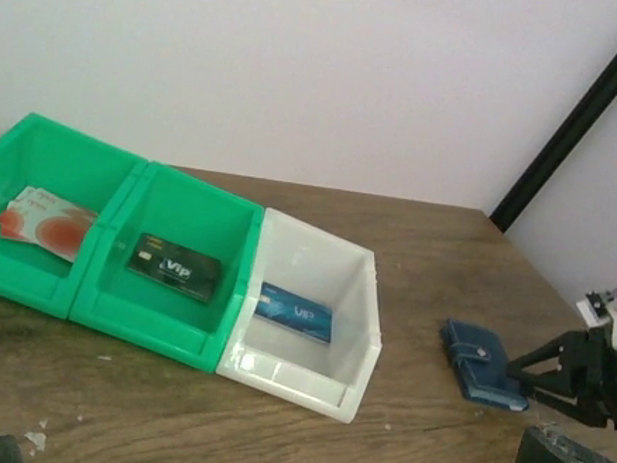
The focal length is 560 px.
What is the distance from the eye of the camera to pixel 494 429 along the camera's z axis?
0.561 m

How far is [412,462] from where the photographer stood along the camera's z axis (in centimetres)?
47.9

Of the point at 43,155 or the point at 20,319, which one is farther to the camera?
the point at 43,155

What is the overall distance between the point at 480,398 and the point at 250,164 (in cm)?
41.0

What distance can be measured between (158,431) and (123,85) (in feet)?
1.294

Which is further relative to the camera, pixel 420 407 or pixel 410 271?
pixel 410 271

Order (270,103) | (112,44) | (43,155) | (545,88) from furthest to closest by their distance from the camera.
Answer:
(545,88)
(270,103)
(112,44)
(43,155)

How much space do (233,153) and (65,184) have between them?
0.245 m

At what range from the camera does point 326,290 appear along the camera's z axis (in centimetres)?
58.8

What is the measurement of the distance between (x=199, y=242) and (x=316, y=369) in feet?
0.586

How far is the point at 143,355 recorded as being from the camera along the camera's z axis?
1.459 ft

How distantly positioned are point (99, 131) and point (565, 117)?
2.391 ft

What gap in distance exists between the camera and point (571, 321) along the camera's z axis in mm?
822

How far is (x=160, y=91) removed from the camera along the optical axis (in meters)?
0.637

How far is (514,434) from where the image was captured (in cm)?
56.8

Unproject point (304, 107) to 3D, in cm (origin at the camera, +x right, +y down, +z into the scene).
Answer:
(-0.7, -15.9, 72.9)

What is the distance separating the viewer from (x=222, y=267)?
0.572 metres

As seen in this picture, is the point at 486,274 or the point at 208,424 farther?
the point at 486,274

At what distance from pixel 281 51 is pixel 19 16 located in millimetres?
284

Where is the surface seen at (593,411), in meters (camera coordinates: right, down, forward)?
(0.275, 0.174, 0.541)

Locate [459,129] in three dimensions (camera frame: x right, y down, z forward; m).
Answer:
(0.226, -0.153, 0.863)

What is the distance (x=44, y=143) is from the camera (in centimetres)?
51.7

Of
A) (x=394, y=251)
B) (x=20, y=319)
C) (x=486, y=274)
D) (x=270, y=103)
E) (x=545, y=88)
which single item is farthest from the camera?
(x=545, y=88)
